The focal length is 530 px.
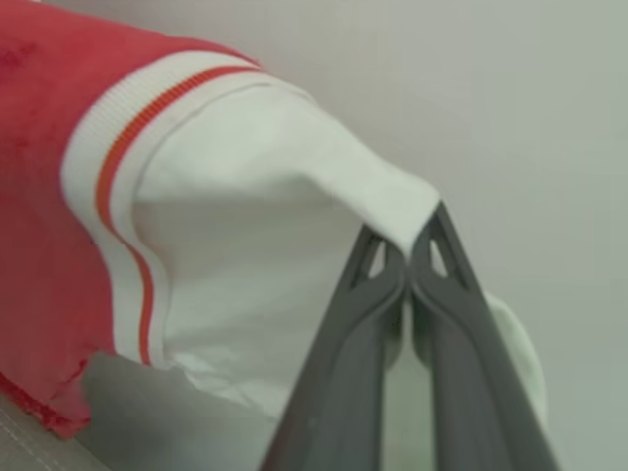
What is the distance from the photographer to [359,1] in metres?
0.241

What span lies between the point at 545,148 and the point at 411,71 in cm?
7.6

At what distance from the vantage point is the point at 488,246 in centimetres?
27.9

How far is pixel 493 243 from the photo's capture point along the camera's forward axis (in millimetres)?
277

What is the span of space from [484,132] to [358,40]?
77 millimetres

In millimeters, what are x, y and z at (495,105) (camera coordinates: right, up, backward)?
(86, 62, -240)

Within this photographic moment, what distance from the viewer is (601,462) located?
0.324m

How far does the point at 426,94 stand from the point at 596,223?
10.8 cm

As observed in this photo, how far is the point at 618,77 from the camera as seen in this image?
210mm

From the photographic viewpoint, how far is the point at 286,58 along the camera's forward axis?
27.1 centimetres

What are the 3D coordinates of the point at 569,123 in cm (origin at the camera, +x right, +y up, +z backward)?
(11.9, 5.2, -22.9)

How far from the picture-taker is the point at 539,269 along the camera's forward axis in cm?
27.4

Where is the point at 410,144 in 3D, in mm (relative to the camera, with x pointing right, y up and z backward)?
(49, 47, -267)

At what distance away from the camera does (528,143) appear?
0.242 meters

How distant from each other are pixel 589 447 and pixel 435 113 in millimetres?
236

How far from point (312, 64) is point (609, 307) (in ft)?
0.670

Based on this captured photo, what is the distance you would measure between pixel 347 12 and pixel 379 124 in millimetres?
58

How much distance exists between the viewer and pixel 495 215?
26.8 centimetres
